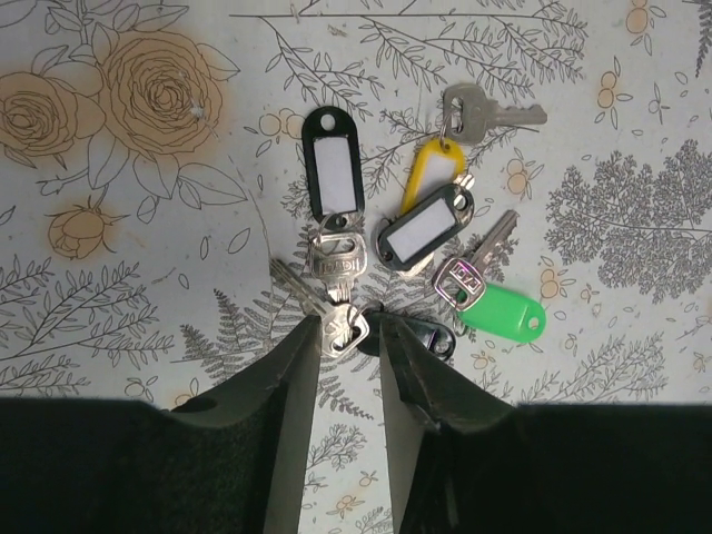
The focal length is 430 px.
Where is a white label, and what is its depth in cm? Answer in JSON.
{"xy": [332, 155], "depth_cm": 17.1}
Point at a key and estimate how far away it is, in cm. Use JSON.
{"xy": [481, 114], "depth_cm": 18.7}
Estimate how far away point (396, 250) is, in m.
0.184
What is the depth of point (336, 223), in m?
0.178
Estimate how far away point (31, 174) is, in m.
0.144
